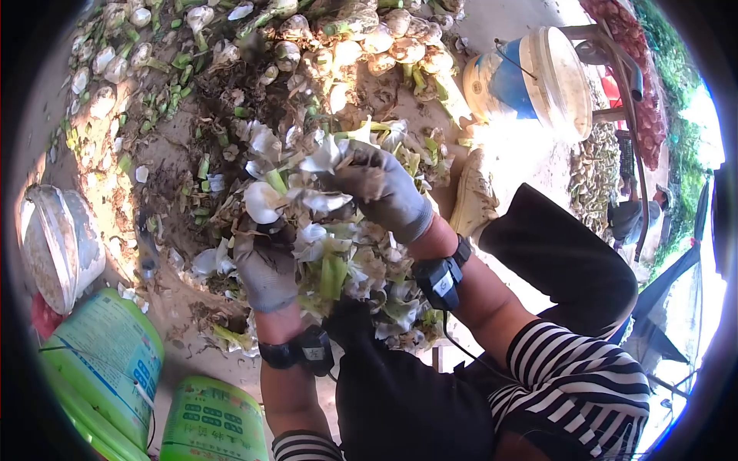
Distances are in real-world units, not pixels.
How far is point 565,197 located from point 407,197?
101.8cm

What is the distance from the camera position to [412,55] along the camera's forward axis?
0.326 meters

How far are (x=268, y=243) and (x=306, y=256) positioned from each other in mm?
68

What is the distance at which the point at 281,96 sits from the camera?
0.336 m

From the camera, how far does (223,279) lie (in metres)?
0.351

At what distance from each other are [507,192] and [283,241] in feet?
2.029

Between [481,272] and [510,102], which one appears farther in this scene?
[510,102]

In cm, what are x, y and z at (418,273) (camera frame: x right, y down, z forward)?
(4.9, 5.3, 23.7)

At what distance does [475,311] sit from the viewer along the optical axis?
27.2cm

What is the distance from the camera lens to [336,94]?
37.2 cm

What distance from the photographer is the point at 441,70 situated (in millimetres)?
357

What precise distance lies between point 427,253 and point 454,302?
0.067 m

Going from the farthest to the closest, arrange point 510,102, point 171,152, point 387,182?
point 510,102, point 171,152, point 387,182

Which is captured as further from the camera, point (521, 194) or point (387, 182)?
point (521, 194)

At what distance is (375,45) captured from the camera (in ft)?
1.007

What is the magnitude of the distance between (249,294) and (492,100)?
564 mm

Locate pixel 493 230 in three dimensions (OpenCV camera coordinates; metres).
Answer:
(0.252, 0.018, 0.442)

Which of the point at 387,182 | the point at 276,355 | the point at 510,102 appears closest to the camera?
the point at 387,182

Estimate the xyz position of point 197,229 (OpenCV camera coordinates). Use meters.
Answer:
(-0.311, 0.012, 0.338)

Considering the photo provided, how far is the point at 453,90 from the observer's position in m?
0.449

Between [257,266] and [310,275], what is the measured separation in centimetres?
10.4

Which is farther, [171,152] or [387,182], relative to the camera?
[171,152]

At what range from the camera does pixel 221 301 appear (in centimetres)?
38.4
